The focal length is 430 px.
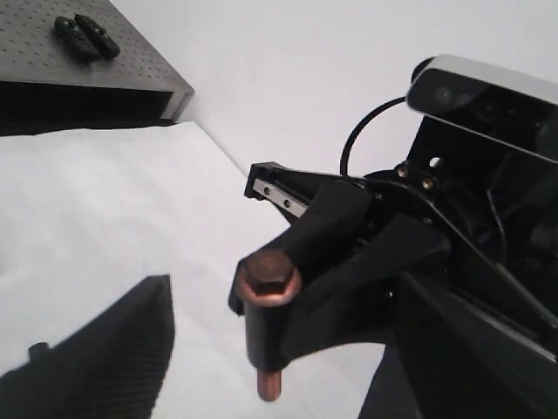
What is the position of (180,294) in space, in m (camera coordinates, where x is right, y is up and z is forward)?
(-0.133, -0.138, 0.577)

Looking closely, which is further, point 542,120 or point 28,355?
point 28,355

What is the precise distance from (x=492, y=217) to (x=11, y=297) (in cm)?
44.7

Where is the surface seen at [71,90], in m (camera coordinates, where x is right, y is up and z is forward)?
(-0.322, 0.155, 0.672)

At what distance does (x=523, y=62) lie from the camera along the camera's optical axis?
0.64 m

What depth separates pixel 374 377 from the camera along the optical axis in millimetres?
721

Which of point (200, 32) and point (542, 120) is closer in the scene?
point (542, 120)

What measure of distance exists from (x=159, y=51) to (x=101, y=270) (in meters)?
0.59

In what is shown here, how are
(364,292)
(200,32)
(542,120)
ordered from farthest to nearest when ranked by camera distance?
(200,32), (542,120), (364,292)

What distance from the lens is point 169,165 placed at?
775 millimetres

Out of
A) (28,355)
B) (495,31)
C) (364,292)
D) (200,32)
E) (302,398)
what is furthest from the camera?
(200,32)

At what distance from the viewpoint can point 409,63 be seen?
0.72 m

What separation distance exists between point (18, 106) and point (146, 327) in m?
0.64

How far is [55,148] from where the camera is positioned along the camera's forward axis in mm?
625

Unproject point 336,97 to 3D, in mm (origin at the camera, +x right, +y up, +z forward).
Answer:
(103, 171, 788)

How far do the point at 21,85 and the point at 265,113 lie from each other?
1.384 ft

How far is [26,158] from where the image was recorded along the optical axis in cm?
57.8

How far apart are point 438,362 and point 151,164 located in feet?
2.31

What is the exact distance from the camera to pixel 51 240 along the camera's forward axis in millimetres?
512

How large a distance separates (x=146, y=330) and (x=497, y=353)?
0.235 ft

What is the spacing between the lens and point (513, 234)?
7.94 inches

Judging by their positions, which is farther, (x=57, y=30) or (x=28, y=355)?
(x=57, y=30)

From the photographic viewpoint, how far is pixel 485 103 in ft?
0.61
